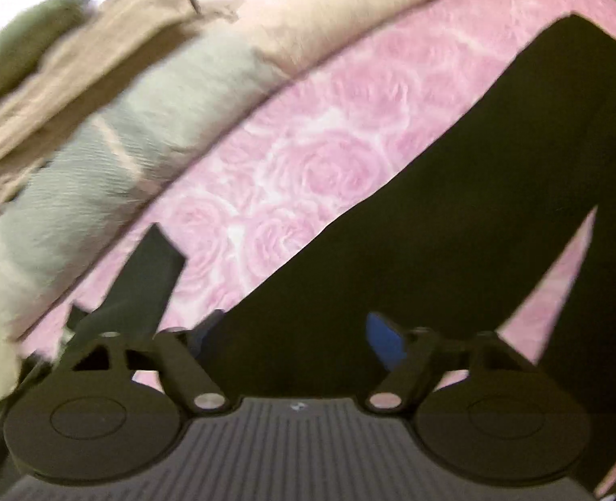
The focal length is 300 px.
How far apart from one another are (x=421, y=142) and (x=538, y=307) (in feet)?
0.750

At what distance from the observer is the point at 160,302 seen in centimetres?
37.3

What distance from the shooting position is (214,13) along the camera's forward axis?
41.8 centimetres

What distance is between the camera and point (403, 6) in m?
0.404

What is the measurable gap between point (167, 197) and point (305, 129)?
23.3 cm

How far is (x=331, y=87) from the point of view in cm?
40.3

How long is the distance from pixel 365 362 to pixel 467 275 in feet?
0.410

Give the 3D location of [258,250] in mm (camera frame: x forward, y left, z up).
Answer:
(355, 57, 0)

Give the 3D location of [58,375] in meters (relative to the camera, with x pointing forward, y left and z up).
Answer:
(0.056, 0.066, -0.034)

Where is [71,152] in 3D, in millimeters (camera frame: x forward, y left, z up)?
(382, 400, 166)

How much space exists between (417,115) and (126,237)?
47.6 centimetres

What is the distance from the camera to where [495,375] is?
6.5 cm

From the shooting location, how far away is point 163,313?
14.64 inches

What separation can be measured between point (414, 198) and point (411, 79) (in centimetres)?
19.8

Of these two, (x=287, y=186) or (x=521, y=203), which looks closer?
(x=521, y=203)

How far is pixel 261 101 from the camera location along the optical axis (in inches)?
16.94

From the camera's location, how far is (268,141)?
1.329 ft

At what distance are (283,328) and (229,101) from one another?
0.324 metres

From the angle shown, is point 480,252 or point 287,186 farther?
point 287,186

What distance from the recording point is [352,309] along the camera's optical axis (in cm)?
28.4

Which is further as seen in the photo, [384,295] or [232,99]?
[232,99]
